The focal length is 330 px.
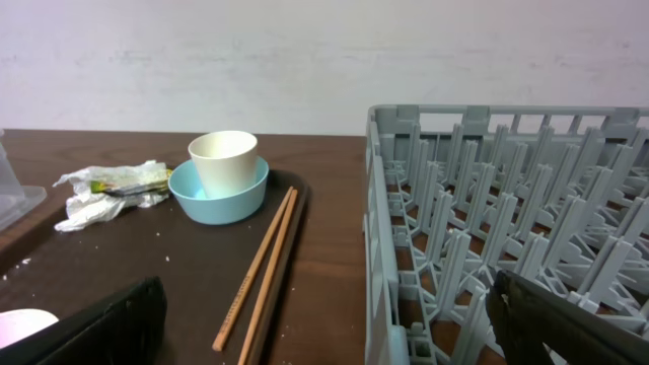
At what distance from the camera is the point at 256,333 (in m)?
0.263

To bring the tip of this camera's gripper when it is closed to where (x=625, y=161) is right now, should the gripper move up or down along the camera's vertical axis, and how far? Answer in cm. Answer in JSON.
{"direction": "up", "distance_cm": 5.6}

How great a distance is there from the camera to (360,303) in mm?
292

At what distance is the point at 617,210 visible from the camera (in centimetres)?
37.8

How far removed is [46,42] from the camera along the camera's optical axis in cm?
59.0

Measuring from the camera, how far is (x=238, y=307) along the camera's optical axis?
281 millimetres

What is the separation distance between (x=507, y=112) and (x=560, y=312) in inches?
17.04

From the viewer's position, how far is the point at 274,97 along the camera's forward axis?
1.956ft

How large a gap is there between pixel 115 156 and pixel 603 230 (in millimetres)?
687

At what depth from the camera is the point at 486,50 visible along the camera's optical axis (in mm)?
519

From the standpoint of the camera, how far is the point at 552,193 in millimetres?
388

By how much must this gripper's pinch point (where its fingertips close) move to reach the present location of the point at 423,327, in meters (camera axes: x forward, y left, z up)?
(0.157, -0.078, -0.078)

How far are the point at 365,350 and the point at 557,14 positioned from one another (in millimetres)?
548

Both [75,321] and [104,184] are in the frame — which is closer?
[75,321]

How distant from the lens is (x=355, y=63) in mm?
551

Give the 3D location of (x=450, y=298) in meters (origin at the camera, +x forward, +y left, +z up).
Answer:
(0.256, -0.101, -0.092)

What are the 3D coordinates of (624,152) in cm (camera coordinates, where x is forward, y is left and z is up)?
(35.4, -32.8, 3.1)

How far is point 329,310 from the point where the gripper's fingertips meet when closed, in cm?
20.7

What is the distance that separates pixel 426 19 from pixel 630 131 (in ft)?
1.027

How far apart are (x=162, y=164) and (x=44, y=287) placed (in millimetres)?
198

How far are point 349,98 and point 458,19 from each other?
0.683ft

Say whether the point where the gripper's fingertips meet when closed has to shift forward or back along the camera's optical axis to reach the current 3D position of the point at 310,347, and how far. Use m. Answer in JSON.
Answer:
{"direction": "forward", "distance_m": 0.163}

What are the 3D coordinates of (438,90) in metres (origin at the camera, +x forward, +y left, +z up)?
(0.559, -0.199, 0.154)

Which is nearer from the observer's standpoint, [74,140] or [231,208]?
[231,208]

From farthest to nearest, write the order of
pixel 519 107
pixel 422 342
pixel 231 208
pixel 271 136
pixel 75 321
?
pixel 271 136
pixel 519 107
pixel 231 208
pixel 422 342
pixel 75 321

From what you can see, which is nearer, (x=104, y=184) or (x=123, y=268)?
(x=123, y=268)

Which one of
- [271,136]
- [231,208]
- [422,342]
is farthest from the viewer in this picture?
[271,136]
